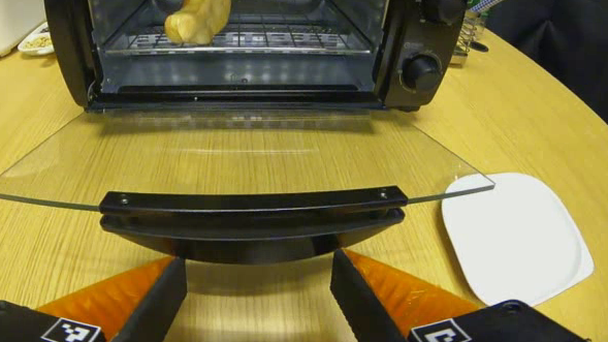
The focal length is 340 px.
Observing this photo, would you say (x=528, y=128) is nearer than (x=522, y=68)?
Yes

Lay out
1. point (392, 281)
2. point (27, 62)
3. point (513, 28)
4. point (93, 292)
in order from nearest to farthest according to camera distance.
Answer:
1. point (93, 292)
2. point (392, 281)
3. point (27, 62)
4. point (513, 28)

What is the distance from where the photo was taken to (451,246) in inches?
8.48

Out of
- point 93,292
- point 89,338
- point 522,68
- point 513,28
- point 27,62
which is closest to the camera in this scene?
point 89,338

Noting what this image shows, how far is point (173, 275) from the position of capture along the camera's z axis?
5.12 inches

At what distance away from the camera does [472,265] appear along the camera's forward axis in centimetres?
19.1

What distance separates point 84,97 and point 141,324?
236 millimetres

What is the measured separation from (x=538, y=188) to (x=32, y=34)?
69.9 centimetres

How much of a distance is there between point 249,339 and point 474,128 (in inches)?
12.00

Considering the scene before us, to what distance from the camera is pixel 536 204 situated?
0.768ft

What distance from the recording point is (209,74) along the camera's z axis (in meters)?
0.274

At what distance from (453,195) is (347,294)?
0.459 feet

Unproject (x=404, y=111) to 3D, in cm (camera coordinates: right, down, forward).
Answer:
(10.5, -6.7, 32.7)

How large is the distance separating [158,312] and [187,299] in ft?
0.225

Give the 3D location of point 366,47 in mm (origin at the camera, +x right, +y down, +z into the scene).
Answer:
(60, -125, 277)

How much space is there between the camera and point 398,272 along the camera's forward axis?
0.438ft

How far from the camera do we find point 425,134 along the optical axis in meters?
0.302

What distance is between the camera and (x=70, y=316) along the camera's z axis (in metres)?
0.082

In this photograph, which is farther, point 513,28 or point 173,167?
point 513,28

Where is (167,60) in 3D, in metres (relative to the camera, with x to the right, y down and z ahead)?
(-0.122, -0.110, 0.261)

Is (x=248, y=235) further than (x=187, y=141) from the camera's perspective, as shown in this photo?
No

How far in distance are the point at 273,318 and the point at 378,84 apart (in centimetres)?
23.1

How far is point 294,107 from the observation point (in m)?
0.278
